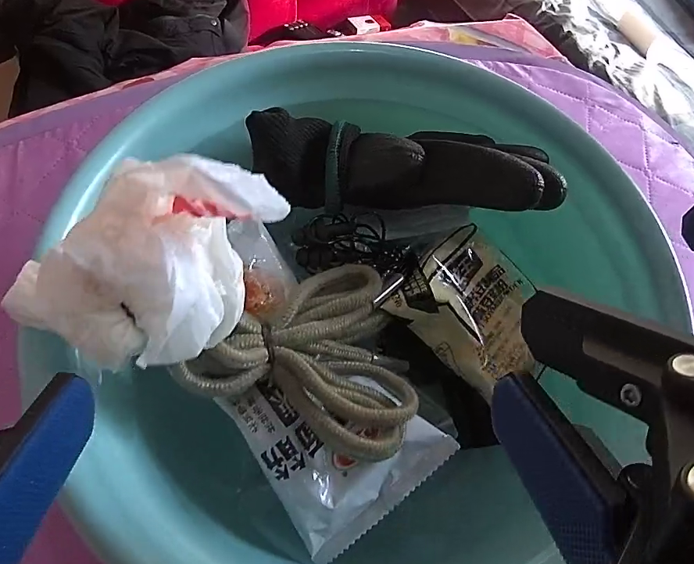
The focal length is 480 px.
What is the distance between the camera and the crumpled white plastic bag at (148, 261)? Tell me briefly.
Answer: Close to 11.5 centimeters.
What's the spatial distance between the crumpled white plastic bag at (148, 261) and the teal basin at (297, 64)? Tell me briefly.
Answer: Somewhere around 15.1 centimeters.
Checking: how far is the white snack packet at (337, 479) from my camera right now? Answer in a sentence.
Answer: The depth is 16.9 centimeters.
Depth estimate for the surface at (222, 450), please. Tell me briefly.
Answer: Approximately 20.0 centimeters.
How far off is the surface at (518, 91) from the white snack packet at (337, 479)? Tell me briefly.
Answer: Roughly 20.1 centimeters in a straight line.
